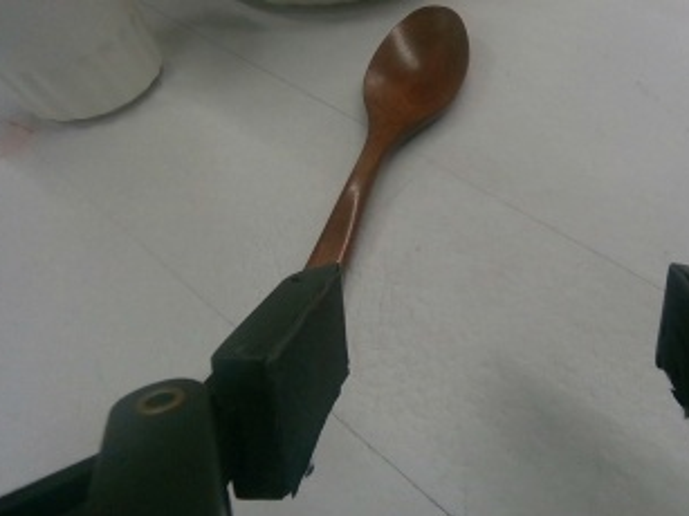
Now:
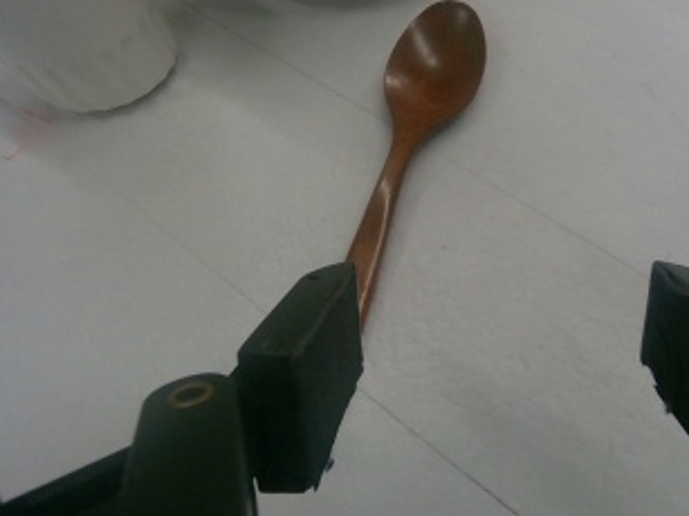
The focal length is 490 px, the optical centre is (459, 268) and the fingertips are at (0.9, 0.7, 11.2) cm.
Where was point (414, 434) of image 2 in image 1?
[372, 449]
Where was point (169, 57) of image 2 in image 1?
[153, 68]
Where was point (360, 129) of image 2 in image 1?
[337, 132]
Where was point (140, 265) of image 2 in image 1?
[100, 269]
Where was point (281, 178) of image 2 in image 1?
[252, 181]
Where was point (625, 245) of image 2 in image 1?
[616, 244]
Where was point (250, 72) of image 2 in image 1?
[232, 82]
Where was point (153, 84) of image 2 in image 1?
[135, 93]
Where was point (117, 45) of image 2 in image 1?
[95, 50]
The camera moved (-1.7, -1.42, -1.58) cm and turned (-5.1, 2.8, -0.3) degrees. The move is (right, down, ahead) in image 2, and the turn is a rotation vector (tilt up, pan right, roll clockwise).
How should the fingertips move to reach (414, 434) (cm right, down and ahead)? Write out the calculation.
Match in image 1: (372, 449)
Lens distortion: small
Without the rotation = (372, 449) rotated by (5.1, -2.8, 0.3) degrees = (349, 402)
Disparity in x = 349 - 414 = -65 px
Pixels from centre = 349 - 459 = -110 px
Depth = (focal length × move right - pixels from centre × move ahead) / disparity = (490 × (-1.7) - (-110) × (-1.58)) / (-65) = (-833 - 173.8) / (-65) = -1006.8 / (-65) = 15.5 cm
Right of the camera = (x - centre x) × depth / focal length = (414 - 459) × 15.5 / 490 = -1.4 cm
Down from the camera = (y - centre y) × depth / focal length = (434 - 268) × 15.5 / 490 = 5.3 cm
From the fingertips = (right, down, depth) - fingertips = (-1.4, 5.3, 15.5) - (0.9, 0.7, 11.2) = (-2.3, 4.6, 4.3) cm
Is that point where the fingertips would close? no
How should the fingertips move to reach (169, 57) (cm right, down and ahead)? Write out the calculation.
Match in image 1: (153, 68)
Lens distortion: small
Without the rotation = (153, 68) rotated by (5.1, -2.8, 0.3) degrees = (106, 5)
Disparity in x = 106 - 169 = -63 px
Pixels from centre = 106 - 459 = -353 px
Depth = (focal length × move right - pixels from centre × move ahead) / disparity = (490 × (-1.7) - (-353) × (-1.58)) / (-63) = (-833 - 557.74) / (-63) = -1390.74 / (-63) = 22.1 cm
Right of the camera = (x - centre x) × depth / focal length = (169 - 459) × 22.1 / 490 = -13.1 cm
Down from the camera = (y - centre y) × depth / focal length = (57 - 268) × 22.1 / 490 = -9.5 cm
From the fingertips = (right, down, depth) - fingertips = (-13.1, -9.5, 22.1) - (0.9, 0.7, 11.2) = (-14.0, -10.2, 10.9) cm
Is that point where the fingertips would close? no
